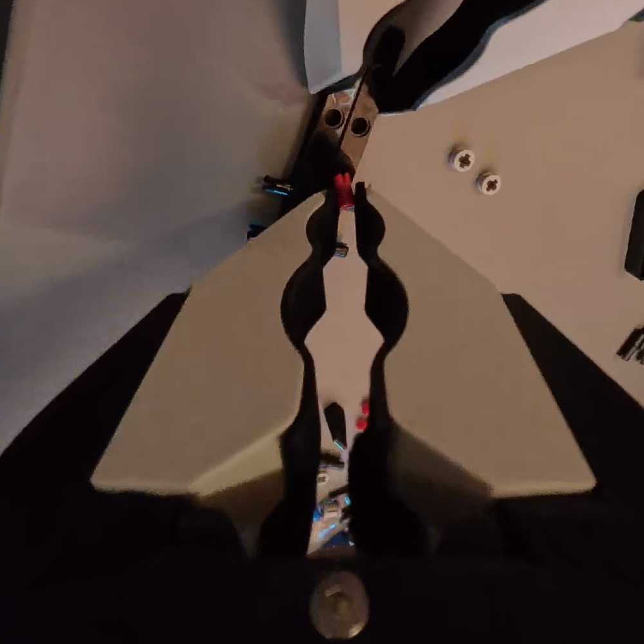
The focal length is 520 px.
Work out how far pixel [543, 444] is from the camera's viewpoint. -> about 7.1 cm
What's the z-distance of pixel [207, 207] from the camera? -> about 15.2 cm
Pixel [138, 46] is how far from the camera? -> about 12.1 cm
How do pixel [225, 356] and pixel [389, 78] compare, which is closer to the camera? -> pixel [225, 356]
